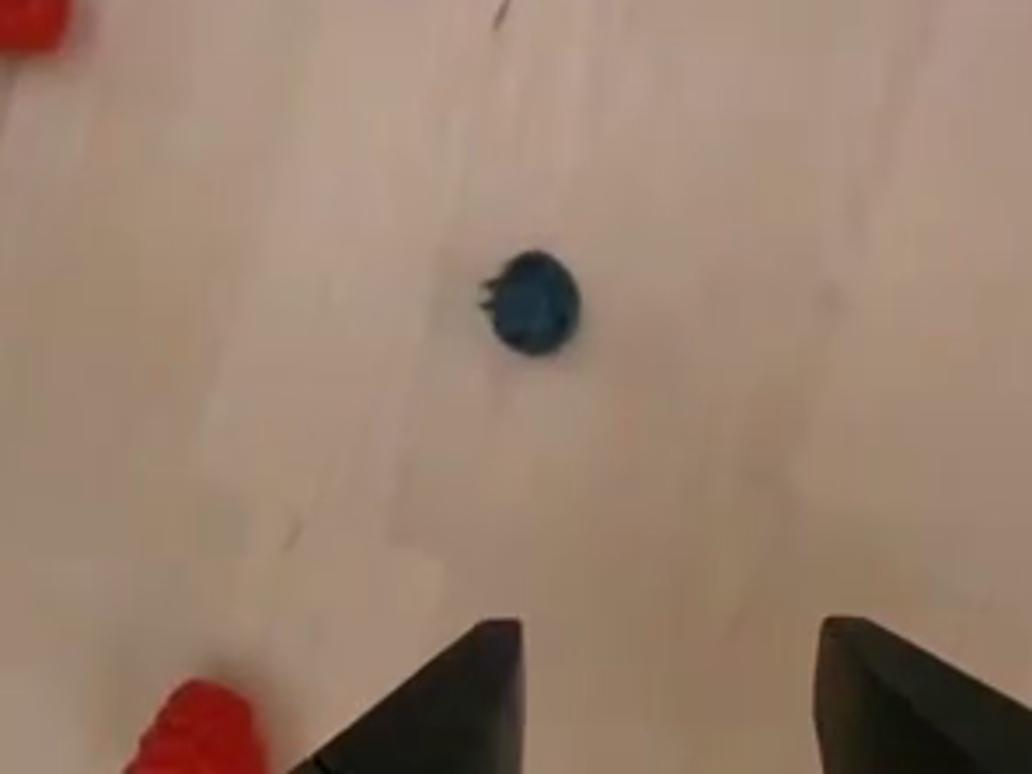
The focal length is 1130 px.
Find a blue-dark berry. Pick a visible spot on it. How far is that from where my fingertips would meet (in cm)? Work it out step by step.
Where the fingertips would meet: at (644, 668), depth ~ 11.0 cm
Blue-dark berry: at (531, 301), depth ~ 17.4 cm
Ahead = object depth - fingertip depth = 17.4 - 11.0 = 6.4 cm
Right of the fingertips ~ -1.1 cm
Down from the fingertips ~ -4.5 cm
Distance = sqrt(ahead**2 + right**2 + down**2) = sqrt(6.4**2 + (-1.1)**2 + (-4.5)**2) = 7.9 cm
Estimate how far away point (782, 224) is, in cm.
18.1
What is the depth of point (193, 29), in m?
0.19
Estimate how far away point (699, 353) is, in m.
0.18
